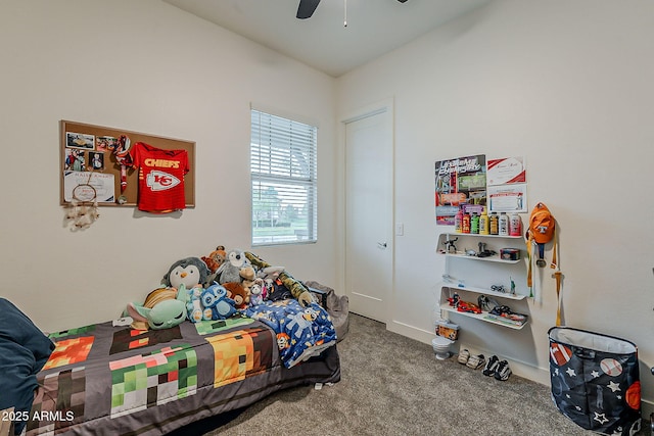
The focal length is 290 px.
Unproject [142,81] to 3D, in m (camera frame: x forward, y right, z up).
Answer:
(2.38, -1.51, 1.12)

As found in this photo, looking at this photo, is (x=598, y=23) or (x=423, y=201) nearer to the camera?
(x=598, y=23)

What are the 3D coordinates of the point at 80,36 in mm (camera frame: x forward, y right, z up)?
(2119, -1792, 1321)

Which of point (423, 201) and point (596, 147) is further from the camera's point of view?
point (423, 201)

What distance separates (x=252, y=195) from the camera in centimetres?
310

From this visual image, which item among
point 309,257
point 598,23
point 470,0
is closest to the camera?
point 598,23

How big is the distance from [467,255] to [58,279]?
3.10 m

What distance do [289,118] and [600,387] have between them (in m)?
3.35

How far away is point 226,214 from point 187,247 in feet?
1.53

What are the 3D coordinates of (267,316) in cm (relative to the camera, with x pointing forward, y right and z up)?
(217, -44, -73)

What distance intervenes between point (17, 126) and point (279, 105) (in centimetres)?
211

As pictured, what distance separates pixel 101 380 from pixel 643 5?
3737mm

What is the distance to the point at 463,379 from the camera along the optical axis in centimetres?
222

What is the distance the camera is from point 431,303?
112 inches

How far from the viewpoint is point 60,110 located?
81.0 inches

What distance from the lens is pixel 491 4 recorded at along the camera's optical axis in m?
2.41

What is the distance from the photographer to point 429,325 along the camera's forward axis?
2855mm

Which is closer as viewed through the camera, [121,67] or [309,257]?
[121,67]

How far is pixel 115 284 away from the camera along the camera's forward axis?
7.47 ft

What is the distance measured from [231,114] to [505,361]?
3243 mm

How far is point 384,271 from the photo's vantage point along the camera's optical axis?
3318 millimetres

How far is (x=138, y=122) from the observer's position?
7.78 feet

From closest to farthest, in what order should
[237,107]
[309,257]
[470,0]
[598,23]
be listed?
[598,23], [470,0], [237,107], [309,257]
